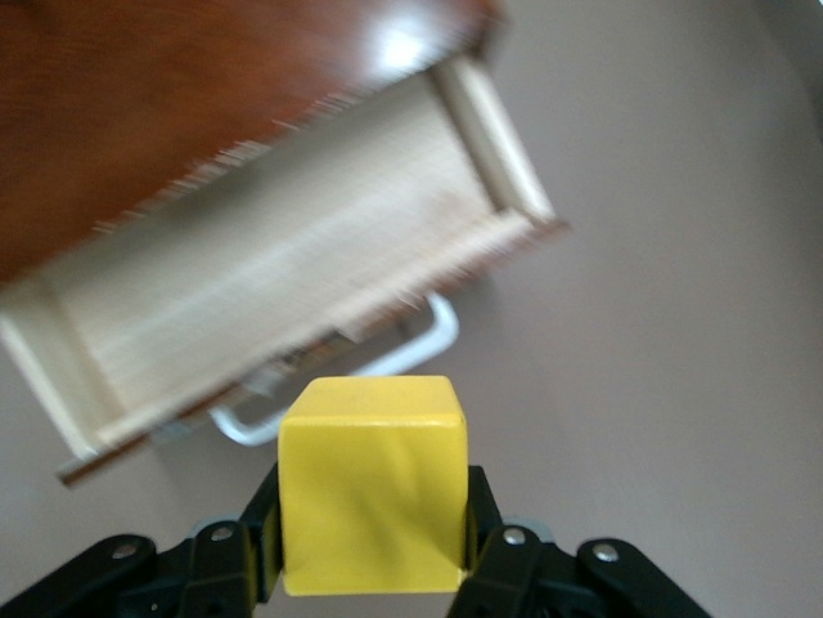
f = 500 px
Operator: In a camera coordinate system whose z axis points into the scene, would the yellow block at (x=373, y=464) sit at a lower z than the white U-shaped handle?
Robot: yes
Operator: If the camera may only move in a straight line, which of the yellow block at (x=373, y=464) or the white U-shaped handle is the shorter trip to bump?
Robot: the yellow block
